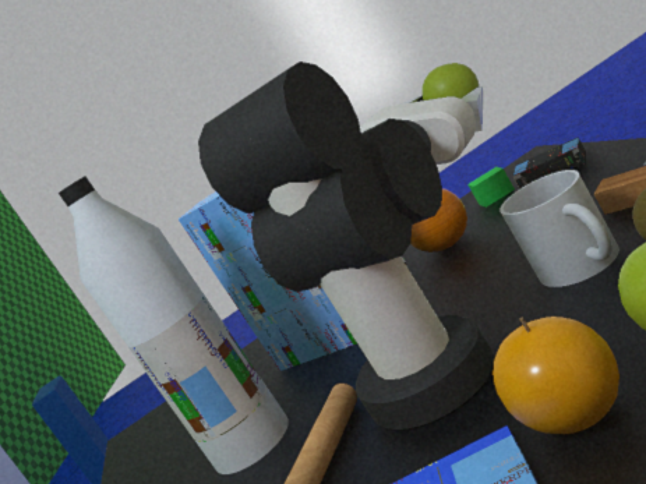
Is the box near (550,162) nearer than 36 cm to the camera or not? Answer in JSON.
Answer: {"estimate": false}
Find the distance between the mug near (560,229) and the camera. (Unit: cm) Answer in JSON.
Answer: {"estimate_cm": 60.5}
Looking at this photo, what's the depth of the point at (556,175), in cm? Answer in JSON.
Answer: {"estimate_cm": 65.4}
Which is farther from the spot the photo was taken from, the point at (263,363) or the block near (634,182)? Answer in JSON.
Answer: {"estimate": "point at (263,363)"}
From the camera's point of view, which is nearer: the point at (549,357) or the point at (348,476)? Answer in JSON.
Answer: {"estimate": "point at (549,357)"}
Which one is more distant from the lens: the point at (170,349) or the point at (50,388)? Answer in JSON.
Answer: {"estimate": "point at (50,388)"}
